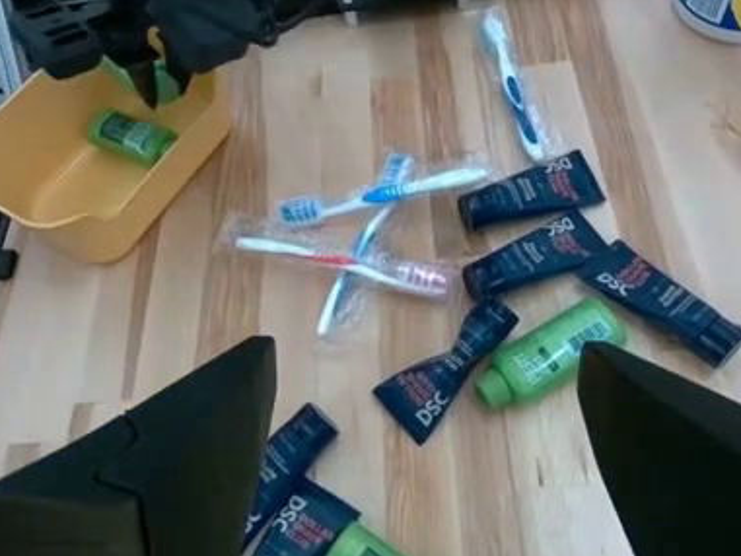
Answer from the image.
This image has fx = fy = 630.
**Question:** Which way would a fan aimed from the green bottle at pixel (533, 364) at the navy tube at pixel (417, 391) push the air, right or left as seen by the camera?
**Answer:** left

**Question:** Which direction, right or left, is a sideways-moving arm going if it passes over the navy tube before the green bottle at pixel (533, 364)?
**Answer:** right

